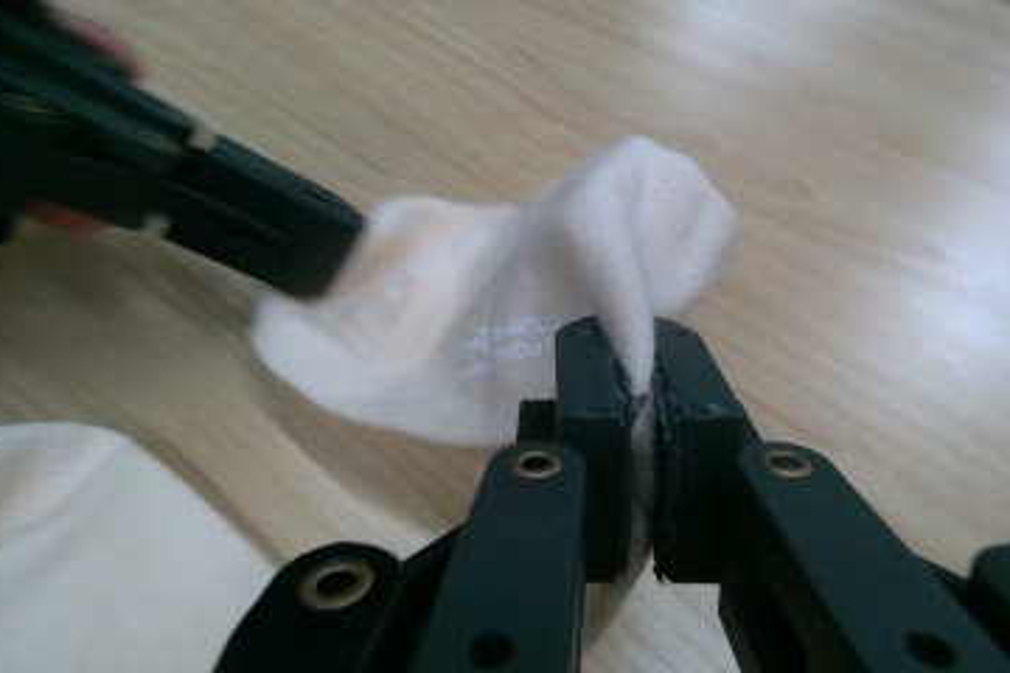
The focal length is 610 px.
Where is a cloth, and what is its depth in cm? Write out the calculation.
Pixel: (419, 351)
Opposite edges: (271, 368), (730, 248)
Span in pixels = √((730 - 271)² + (368 - 248)²) = 474 px
Real span ≈ 11.5 cm
Depth = focal length · real span / span in pixels = 610 · 11.5 / 474 = 14.8 cm
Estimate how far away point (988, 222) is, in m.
0.217
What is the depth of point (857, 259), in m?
0.199
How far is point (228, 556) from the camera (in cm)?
12.3
